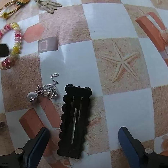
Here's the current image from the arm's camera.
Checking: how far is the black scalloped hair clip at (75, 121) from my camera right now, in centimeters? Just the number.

10.3

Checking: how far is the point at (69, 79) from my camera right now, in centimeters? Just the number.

11.2

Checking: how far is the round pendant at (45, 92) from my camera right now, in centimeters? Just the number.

11.1

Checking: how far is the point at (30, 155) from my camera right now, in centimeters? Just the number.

5.7

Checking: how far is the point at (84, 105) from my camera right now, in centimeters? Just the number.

10.3

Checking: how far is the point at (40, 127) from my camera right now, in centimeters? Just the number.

10.6

